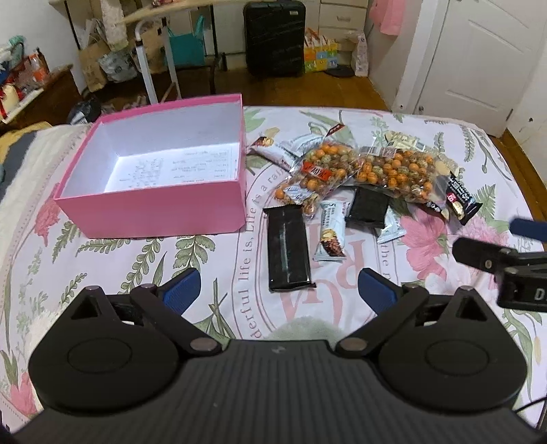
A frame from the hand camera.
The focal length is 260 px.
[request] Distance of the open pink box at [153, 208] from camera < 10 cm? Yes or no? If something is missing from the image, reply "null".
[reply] No
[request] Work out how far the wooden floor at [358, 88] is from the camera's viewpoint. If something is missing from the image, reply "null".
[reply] Approximately 148.9 cm
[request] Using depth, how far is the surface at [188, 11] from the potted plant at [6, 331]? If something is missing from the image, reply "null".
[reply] null
